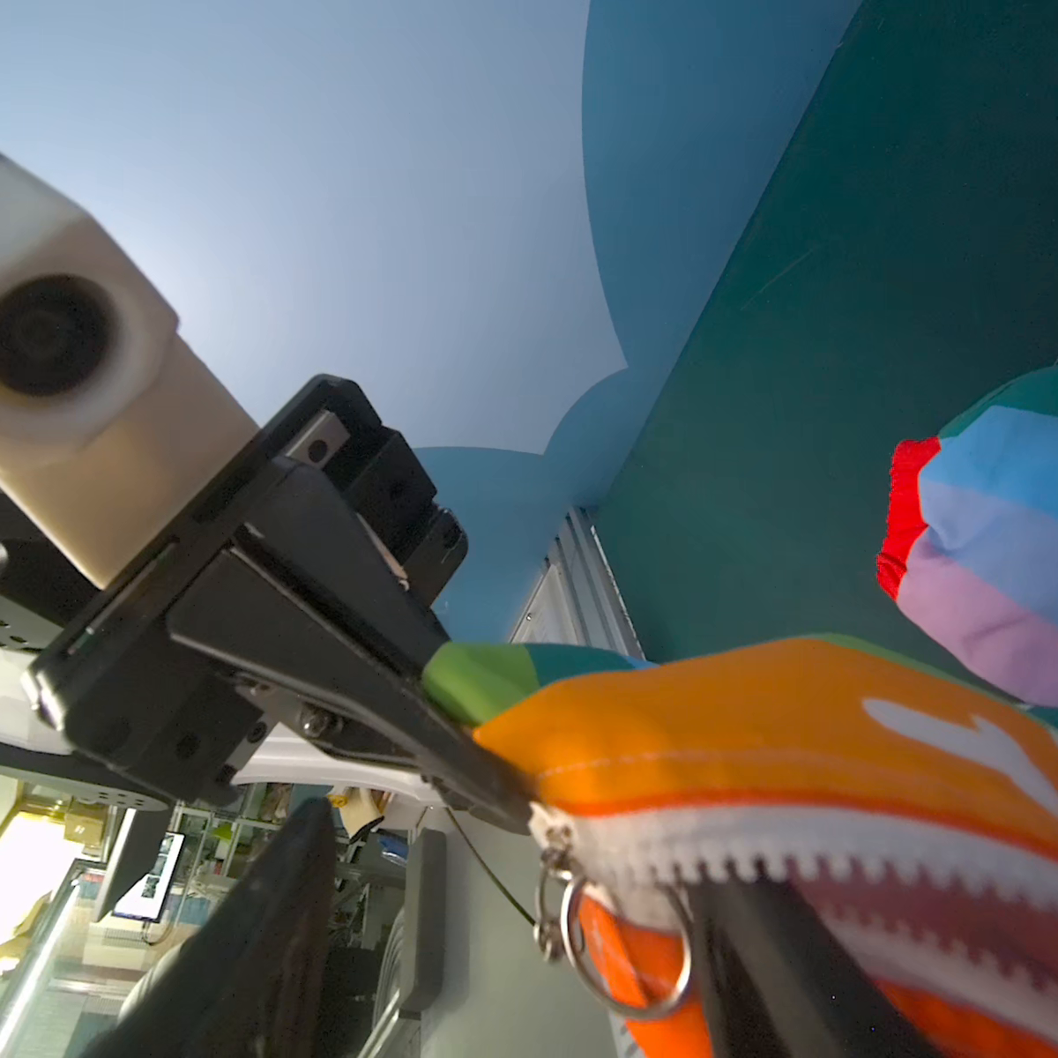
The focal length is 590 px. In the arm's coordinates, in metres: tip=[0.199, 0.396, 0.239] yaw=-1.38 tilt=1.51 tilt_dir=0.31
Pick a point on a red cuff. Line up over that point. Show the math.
Red cuff: at (907, 512)
Spot straight below the gripper: (524, 834)
Gap right in the image ~ 0.022 m
Gap up in the image ~ 0.166 m
Image right, in the arm's axes = (cos(yaw), sin(yaw)) = (cos(-1.38), sin(-1.38)) = (0.190, -0.982)
Image up, in the arm's axes = (-sin(yaw), cos(yaw)) = (0.982, 0.190)
Move = gap right * image right + gap up * image up = 0.022 * (0.190, -0.982) + 0.166 * (0.982, 0.190) = (0.167, 0.010) m
Goal = tip + move = (0.199, 0.396) + (0.167, 0.010) = (0.366, 0.406) m
Distance to move = sqrt(0.167**2 + 0.010**2) = 0.167 m
Already lined up (within 0.02 m)? 0.167 >= 0.02, so no
